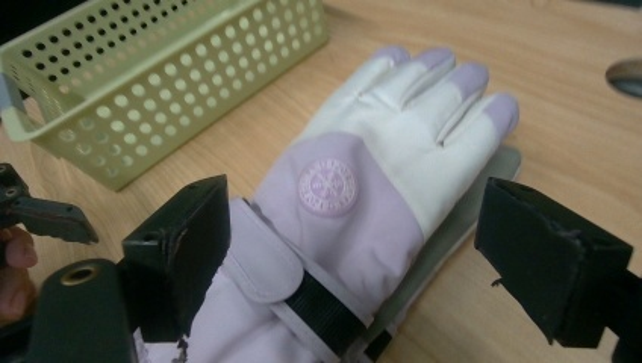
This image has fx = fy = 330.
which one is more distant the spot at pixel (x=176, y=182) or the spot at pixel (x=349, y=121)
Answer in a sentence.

The spot at pixel (x=176, y=182) lies farther out.

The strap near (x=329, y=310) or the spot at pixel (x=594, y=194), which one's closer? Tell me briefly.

the strap near (x=329, y=310)

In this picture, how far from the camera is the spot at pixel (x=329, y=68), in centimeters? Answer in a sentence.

It's roughly 33.3 cm from the lens.

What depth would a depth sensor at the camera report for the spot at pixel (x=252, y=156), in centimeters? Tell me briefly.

28.3 cm from the camera.

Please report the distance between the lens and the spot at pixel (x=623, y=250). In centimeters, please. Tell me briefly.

Estimated at 6.1 cm.

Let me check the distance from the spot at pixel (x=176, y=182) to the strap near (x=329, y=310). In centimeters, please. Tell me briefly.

About 20.8 cm apart.

